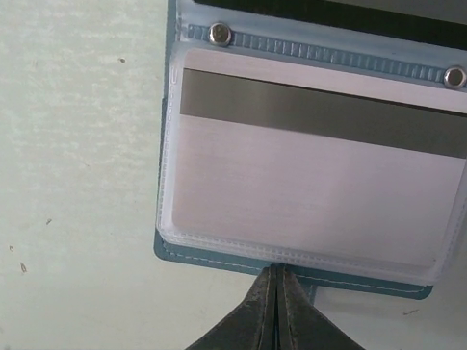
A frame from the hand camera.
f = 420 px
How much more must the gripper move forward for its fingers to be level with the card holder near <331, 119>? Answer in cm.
The forward offset of the card holder near <331, 119> from the gripper's fingertips along the tool axis is 1.9 cm.

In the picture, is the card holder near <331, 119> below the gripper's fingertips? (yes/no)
No.

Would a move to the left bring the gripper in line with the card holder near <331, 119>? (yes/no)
No.

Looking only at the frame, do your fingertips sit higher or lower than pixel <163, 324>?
In the frame, the fingertips appear higher than pixel <163, 324>.

